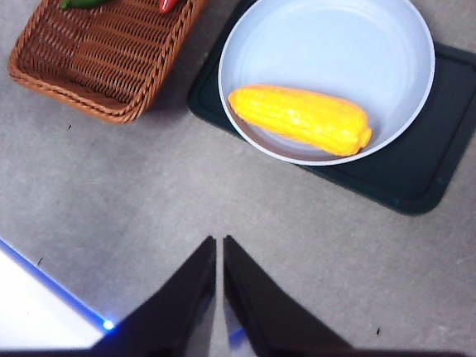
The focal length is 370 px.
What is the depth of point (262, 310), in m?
0.08
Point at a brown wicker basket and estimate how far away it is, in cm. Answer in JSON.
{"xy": [103, 59], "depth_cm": 46.0}
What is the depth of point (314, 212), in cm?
35.3
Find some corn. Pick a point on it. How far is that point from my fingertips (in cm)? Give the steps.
Where the fingertips would meet: pixel (220, 246), depth ~ 12.3 cm
Corn: pixel (329, 123), depth ~ 32.3 cm
Ahead = object depth - fingertip depth = 32.3 - 12.3 = 20.0 cm
Right of the fingertips ~ 9.6 cm
Down from the fingertips ~ -5.9 cm
Total distance = sqrt(ahead**2 + right**2 + down**2) = sqrt(20.0**2 + 9.6**2 + (-5.9)**2) = 23.0 cm
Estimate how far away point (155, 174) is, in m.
0.41
